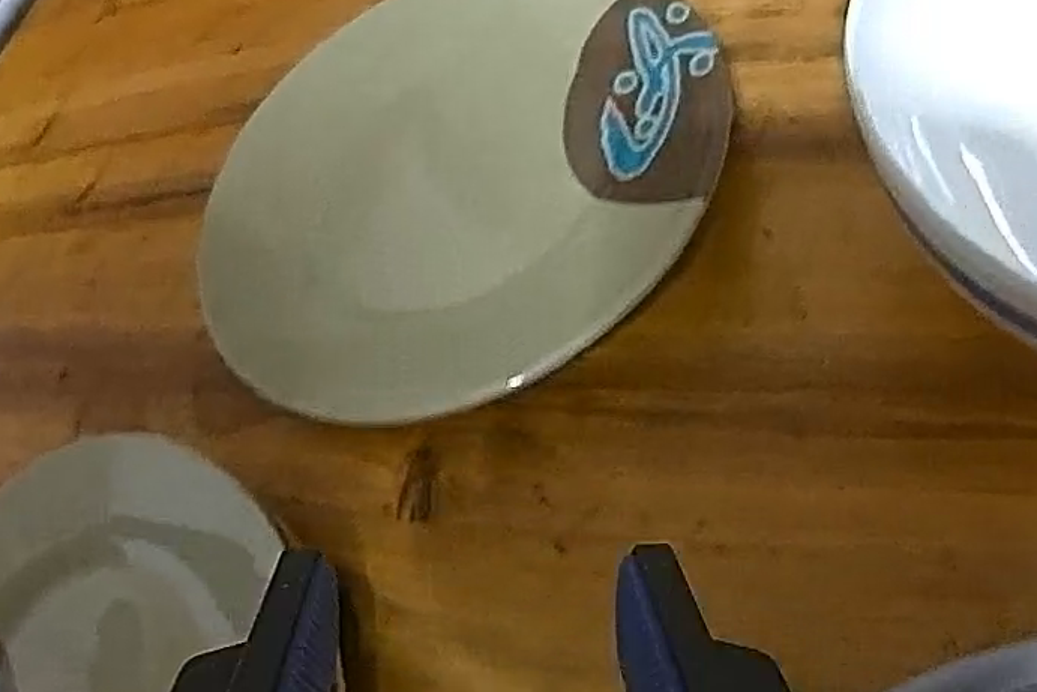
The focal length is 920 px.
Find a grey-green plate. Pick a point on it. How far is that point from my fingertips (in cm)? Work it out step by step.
Where the fingertips would meet: pixel (475, 588), depth ≈ 12.9 cm
Grey-green plate: pixel (473, 177), depth ≈ 23.9 cm
Forward = object depth − fingertip depth = 23.9 − 12.9 = 11.0 cm
Right of the fingertips ≈ 0.0 cm
Down from the fingertips ≈ -7.7 cm
Distance = √(forward² + right² + down²) = √(11.0² + 0.0² + (-7.7)²) = 13.4 cm
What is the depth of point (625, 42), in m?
0.230
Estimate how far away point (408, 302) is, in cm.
22.8
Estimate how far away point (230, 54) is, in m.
0.338
